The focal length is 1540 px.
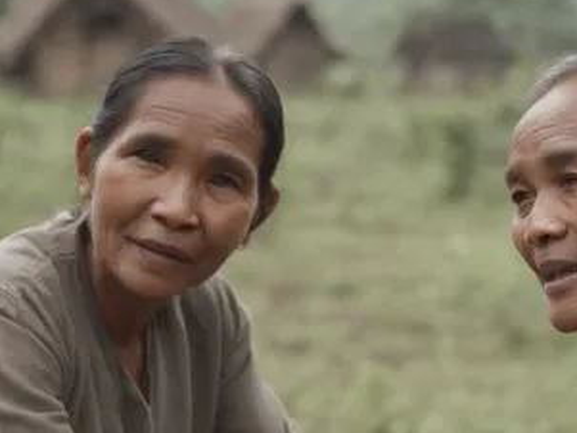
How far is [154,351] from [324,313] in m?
6.95

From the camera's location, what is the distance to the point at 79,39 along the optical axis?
103 ft

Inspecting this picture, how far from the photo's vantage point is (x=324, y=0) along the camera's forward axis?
79.5m

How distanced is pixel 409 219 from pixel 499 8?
43.3 metres

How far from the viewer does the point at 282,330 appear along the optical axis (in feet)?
31.1

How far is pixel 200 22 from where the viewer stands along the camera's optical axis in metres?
32.1

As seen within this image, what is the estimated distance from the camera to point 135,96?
3.00m

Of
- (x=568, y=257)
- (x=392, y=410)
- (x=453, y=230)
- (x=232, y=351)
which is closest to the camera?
(x=568, y=257)

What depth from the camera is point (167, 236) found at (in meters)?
2.90

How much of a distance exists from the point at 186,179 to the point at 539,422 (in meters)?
4.74

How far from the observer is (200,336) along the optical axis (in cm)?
326

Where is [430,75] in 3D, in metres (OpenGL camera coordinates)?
(3.49, 3.47, -38.09)

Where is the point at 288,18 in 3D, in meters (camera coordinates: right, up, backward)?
(0.00, 4.50, -34.95)

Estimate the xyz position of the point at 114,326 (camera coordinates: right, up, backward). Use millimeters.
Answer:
(-353, -223, -3098)

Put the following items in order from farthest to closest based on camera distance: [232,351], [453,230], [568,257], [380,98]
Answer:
[380,98], [453,230], [232,351], [568,257]

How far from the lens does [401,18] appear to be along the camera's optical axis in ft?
202

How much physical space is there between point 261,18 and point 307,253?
22660 mm

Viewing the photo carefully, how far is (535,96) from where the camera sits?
9.61 feet

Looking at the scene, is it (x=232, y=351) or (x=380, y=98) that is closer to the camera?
(x=232, y=351)

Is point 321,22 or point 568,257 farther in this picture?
point 321,22

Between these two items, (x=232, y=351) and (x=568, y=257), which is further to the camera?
(x=232, y=351)

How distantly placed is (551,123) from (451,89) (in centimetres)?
3446

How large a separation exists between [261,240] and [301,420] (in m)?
5.83
